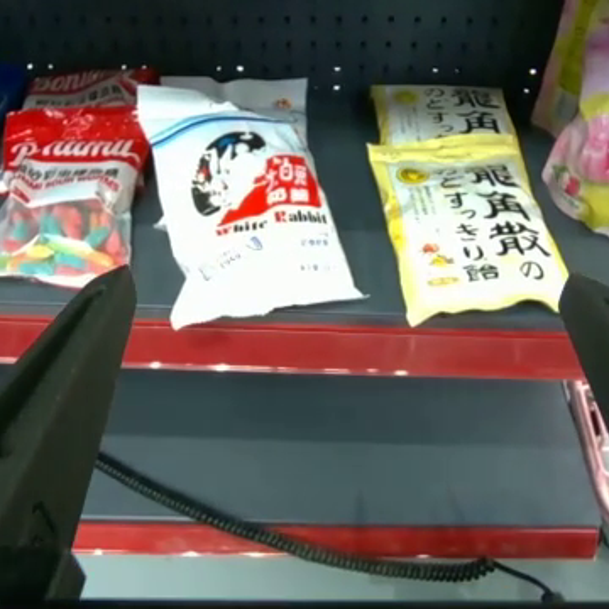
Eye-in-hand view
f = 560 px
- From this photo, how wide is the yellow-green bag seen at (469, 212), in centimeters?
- That'd be about 10.5 centimeters.
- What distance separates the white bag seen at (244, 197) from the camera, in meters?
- The camera is 0.347 meters from the white bag seen at (244, 197).
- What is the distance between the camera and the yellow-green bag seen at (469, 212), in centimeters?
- It's about 36.7 centimeters away.
